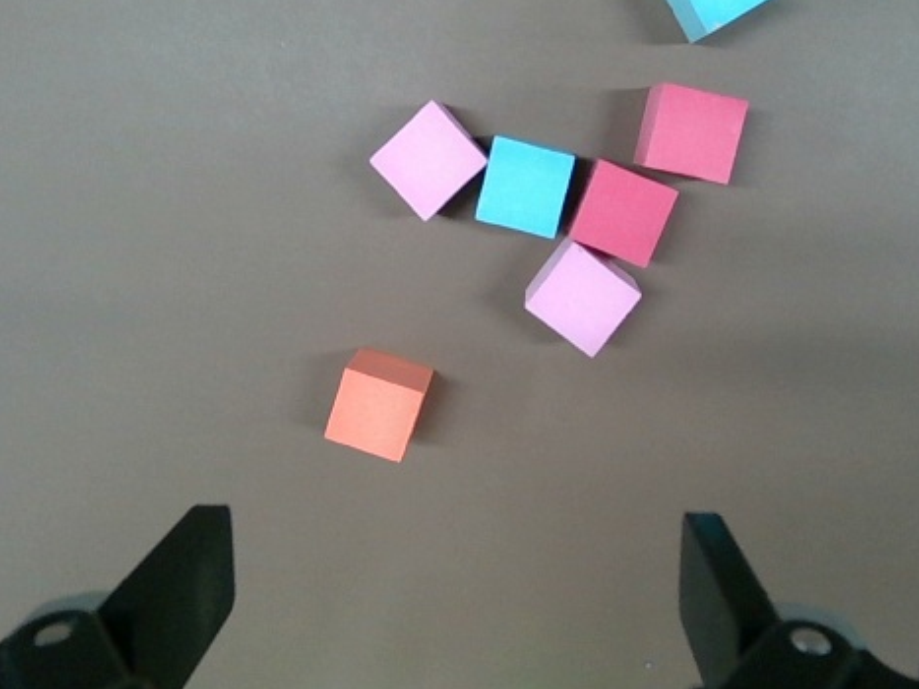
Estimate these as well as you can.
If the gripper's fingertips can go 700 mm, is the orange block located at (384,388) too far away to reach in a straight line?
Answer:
no
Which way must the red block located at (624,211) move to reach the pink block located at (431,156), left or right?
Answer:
left
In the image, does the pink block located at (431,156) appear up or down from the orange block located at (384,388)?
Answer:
up
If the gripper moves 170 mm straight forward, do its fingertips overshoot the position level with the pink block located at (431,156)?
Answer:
no
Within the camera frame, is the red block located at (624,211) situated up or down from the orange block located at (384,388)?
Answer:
up
